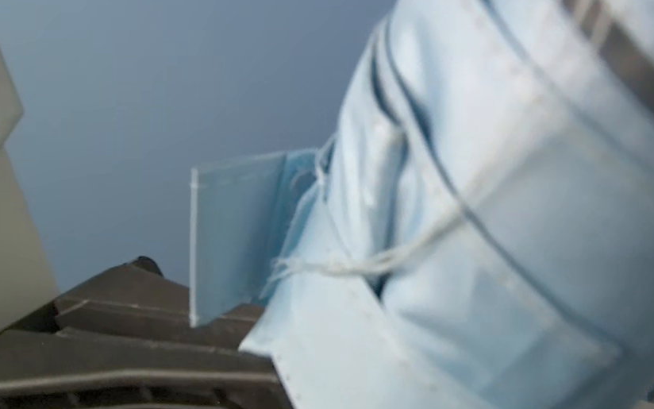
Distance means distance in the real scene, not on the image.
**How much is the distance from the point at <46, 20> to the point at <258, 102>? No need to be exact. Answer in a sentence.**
Taking depth into account, the point at <46, 20> and the point at <258, 102> are 10 in apart.

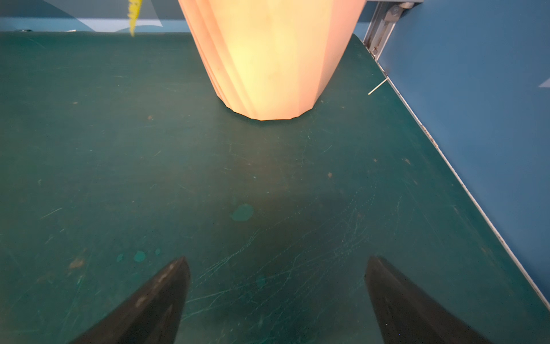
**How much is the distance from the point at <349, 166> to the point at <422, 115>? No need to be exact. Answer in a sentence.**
Taking depth into account, the point at <349, 166> and the point at <422, 115> are 8 in apart.

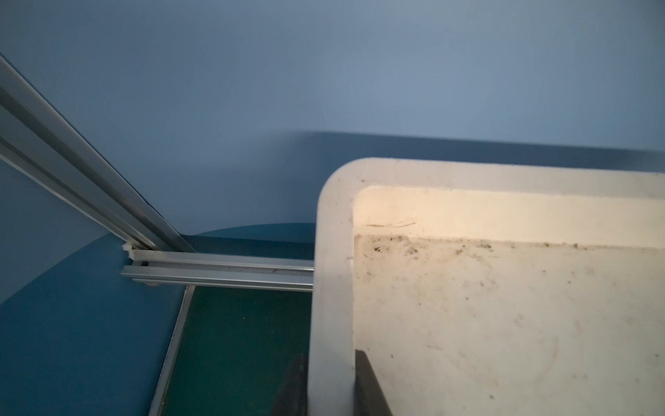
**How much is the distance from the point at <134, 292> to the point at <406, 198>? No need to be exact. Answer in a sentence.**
Taking depth into account, the point at <134, 292> and the point at <406, 198> are 13 in apart.

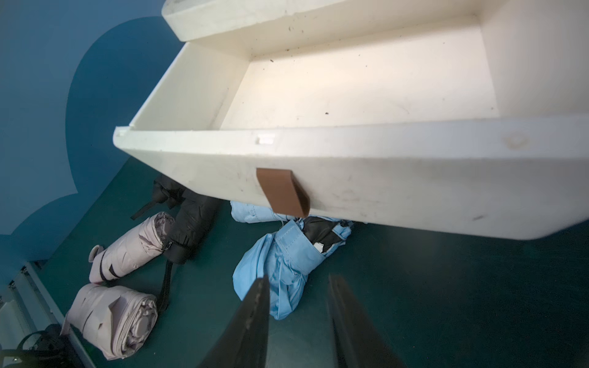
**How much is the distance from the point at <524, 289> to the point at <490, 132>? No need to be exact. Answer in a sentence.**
Taking depth into account, the point at <524, 289> and the point at <490, 132> are 10 in apart.

